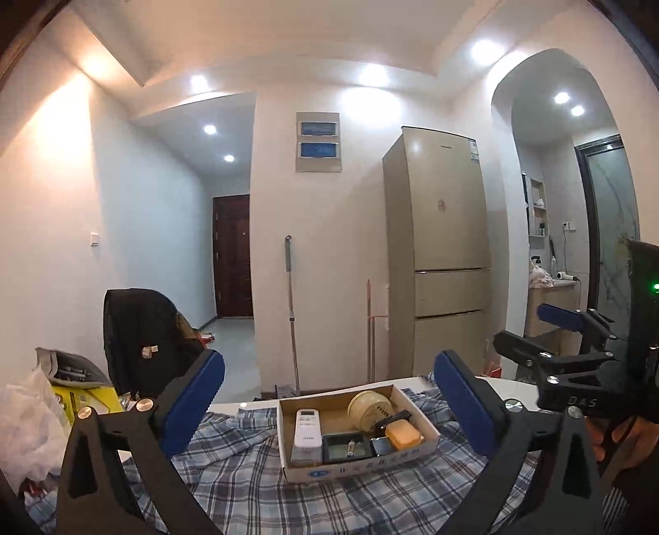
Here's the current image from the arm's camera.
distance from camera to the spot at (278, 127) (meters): 1.60
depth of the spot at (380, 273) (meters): 1.75
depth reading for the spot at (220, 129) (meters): 2.20
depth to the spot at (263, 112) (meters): 1.58
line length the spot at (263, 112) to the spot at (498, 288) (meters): 2.17
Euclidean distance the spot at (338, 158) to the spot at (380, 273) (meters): 0.87
